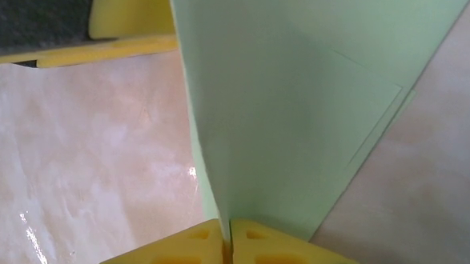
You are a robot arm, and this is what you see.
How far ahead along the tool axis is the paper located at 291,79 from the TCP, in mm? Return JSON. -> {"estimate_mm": 17}
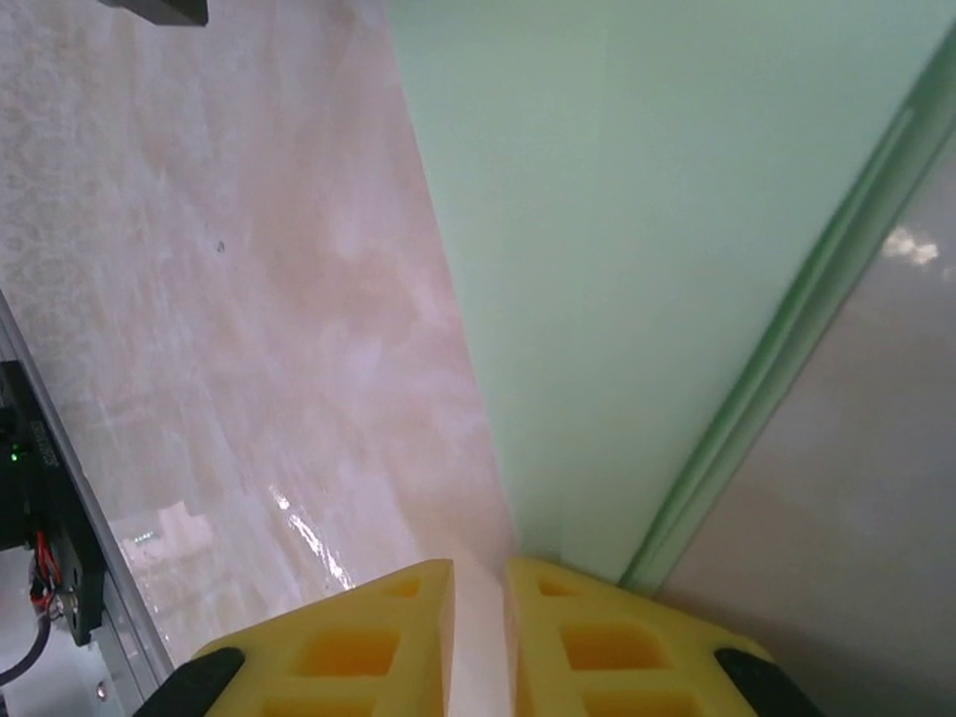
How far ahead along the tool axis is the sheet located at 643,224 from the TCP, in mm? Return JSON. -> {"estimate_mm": 7}
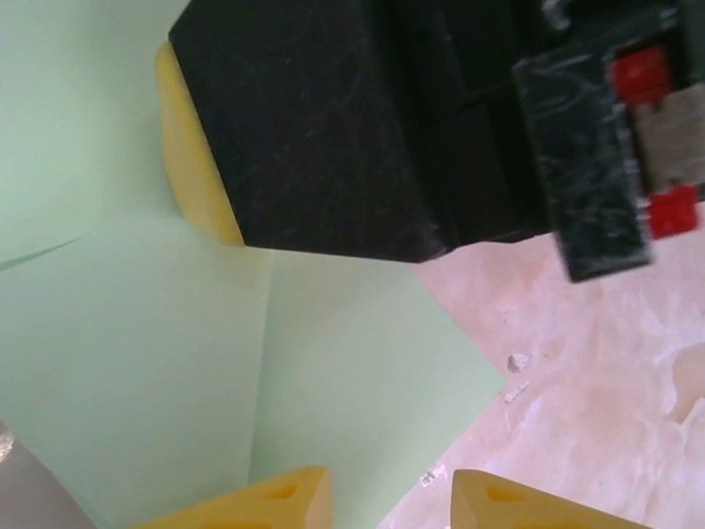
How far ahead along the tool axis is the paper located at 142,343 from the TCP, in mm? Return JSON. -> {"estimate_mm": 27}
